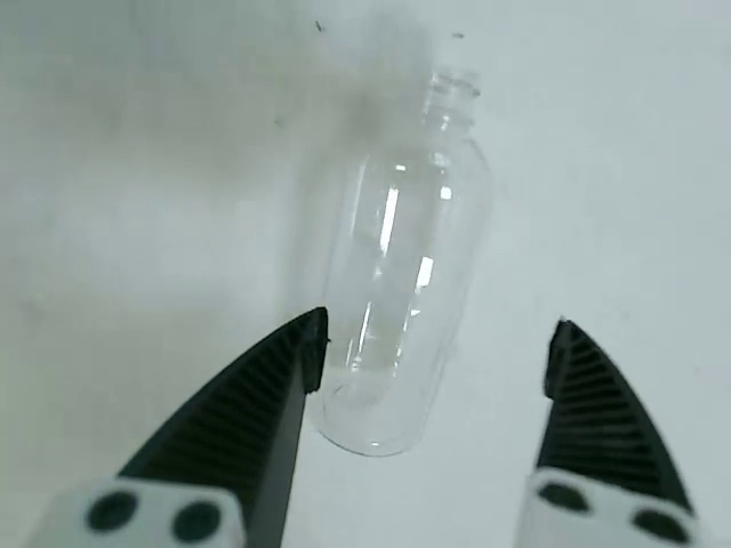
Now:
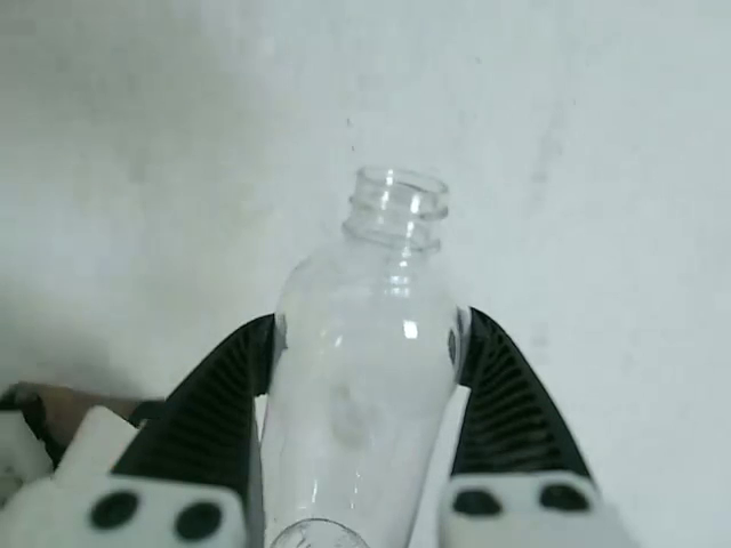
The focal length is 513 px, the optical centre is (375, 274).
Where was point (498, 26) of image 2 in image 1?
out of view
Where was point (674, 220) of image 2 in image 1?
[531, 172]
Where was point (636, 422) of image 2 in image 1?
[470, 433]
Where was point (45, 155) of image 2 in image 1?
out of view
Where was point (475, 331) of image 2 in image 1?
on the gripper
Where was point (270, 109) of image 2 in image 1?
out of view
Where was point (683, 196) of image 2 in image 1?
[546, 138]
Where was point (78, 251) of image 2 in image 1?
out of view
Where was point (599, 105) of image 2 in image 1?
out of view
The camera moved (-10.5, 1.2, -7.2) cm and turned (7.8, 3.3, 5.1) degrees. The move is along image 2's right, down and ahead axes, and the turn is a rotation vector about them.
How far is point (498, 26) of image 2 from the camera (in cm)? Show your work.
Same point in image 1: out of view, so can't triangulate
Depth by eye ≈ 21.6 cm
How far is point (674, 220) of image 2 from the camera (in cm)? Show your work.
Same point in image 1: (531, 172)
Lens distortion: small
With the camera's turn undone = (531, 172) rotated by (-7.8, -3.3, -5.1) degrees = (490, 232)
Parallax in x = 490 - 674 = -184 px
Pixels from centre = 490 - 375 = 115 px
Depth = (focal length * move right - pixels from centre * move ahead) / parallax = (513 * (-10.5) - 115 * (-7.2)) / (-184) = (-5386.5 - (-828)) / (-184) = -4558.5 / (-184) = 24.8 cm
